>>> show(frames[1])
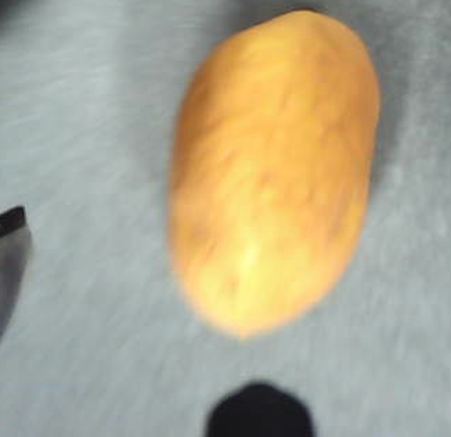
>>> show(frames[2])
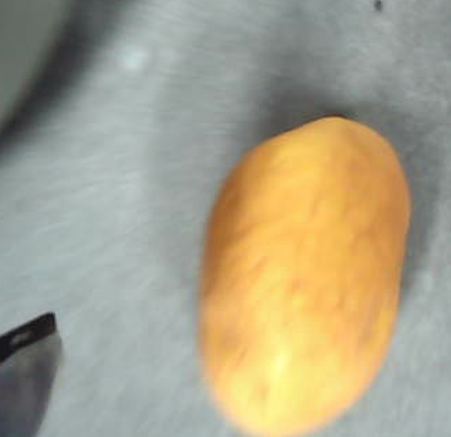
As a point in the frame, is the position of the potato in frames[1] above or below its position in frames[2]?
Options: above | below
above
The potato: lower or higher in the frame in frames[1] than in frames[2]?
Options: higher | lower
higher
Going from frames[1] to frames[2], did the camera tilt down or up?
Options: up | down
up
